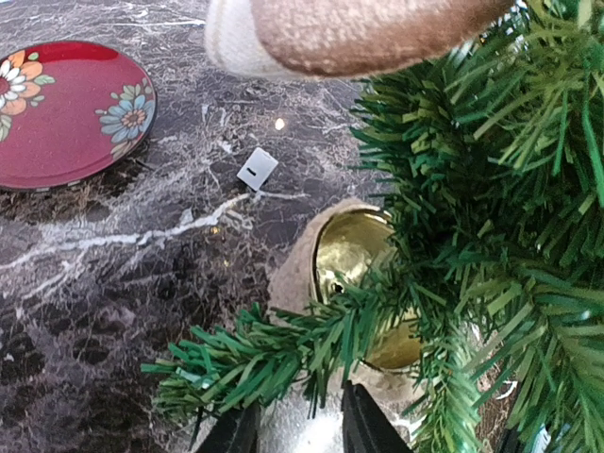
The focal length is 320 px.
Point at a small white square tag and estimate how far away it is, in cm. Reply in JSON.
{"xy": [257, 168], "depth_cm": 24.9}
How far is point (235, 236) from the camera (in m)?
0.214
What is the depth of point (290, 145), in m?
0.285
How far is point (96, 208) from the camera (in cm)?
17.6
